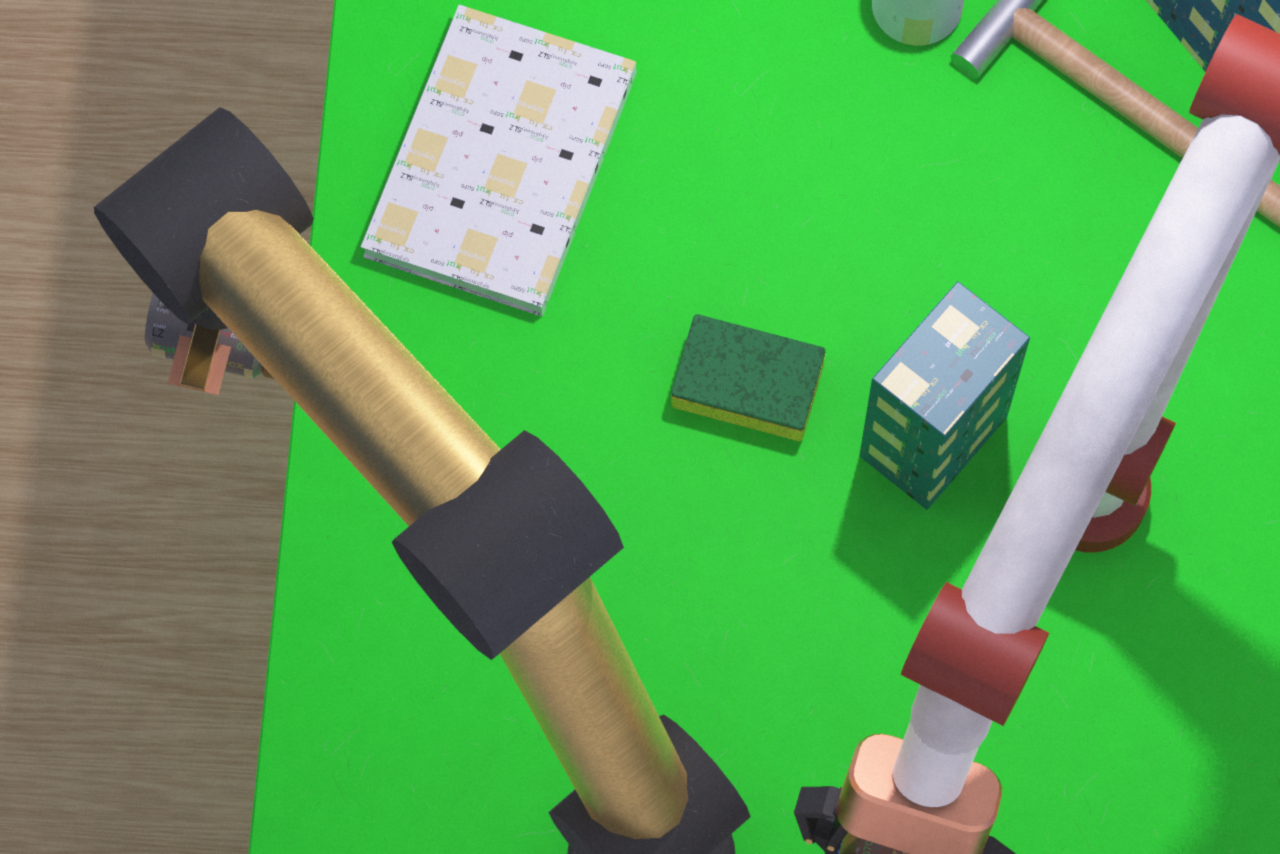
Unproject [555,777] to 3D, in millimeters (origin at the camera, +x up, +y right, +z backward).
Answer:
(-248, -60, -2437)

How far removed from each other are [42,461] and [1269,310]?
1.272 meters

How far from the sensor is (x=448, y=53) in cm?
258.6

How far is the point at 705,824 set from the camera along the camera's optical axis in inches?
86.93

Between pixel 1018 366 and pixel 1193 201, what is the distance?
39.0 centimetres

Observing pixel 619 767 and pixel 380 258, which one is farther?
pixel 380 258

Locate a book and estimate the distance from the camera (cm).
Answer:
(499, 160), 255.9 cm

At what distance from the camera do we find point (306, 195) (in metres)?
3.351

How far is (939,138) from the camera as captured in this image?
2584 mm

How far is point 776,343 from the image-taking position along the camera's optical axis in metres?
2.501

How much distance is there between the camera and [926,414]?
233.0 centimetres

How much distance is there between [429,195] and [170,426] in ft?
2.636

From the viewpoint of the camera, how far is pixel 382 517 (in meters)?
2.497

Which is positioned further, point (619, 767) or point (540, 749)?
point (540, 749)

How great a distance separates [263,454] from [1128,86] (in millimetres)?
1046

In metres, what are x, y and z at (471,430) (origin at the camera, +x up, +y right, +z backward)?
(-0.002, -0.096, -1.960)

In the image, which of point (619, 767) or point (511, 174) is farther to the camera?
point (511, 174)

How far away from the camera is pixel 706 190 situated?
2.573 metres
